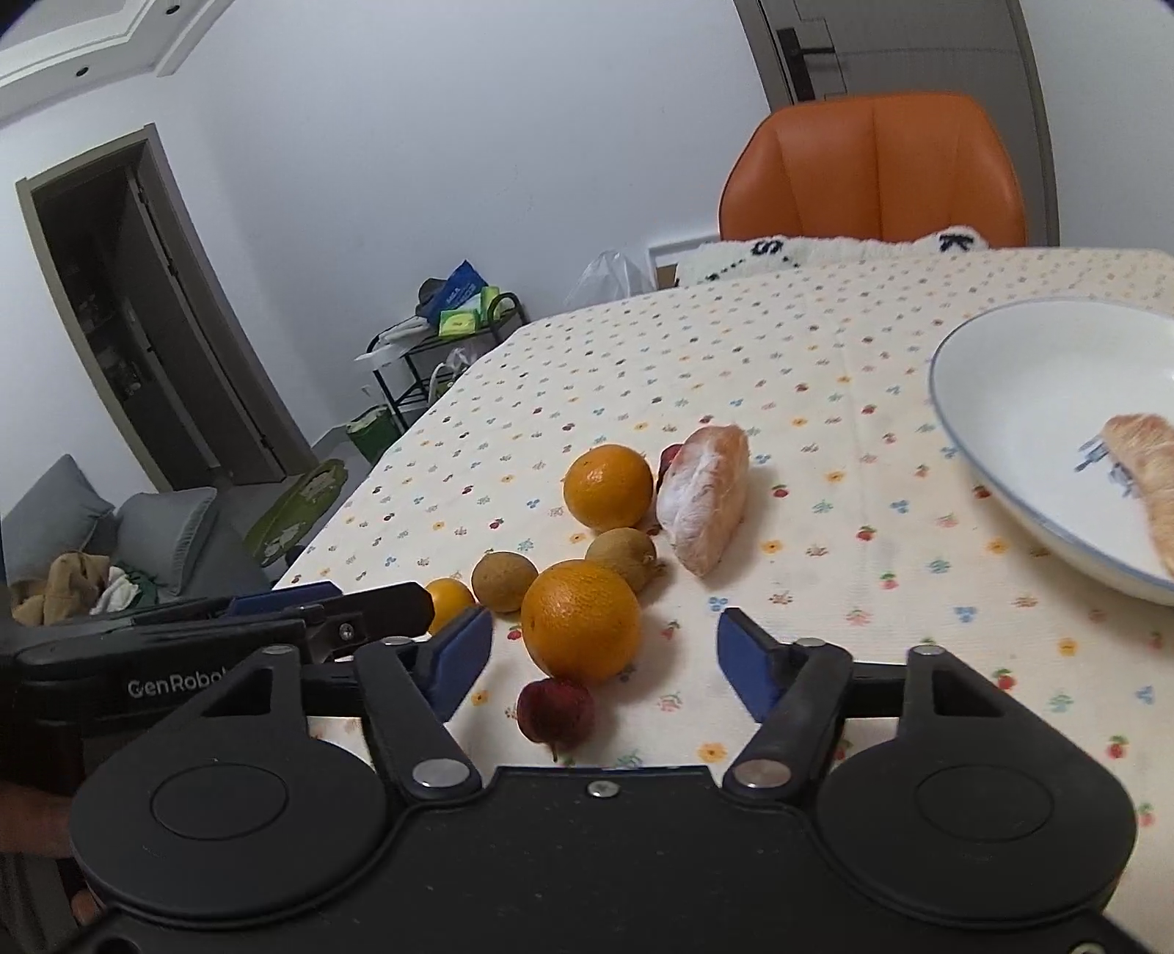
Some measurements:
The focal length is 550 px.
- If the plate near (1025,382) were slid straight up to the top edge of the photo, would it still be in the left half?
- No.
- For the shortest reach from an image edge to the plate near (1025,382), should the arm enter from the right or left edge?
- Right.
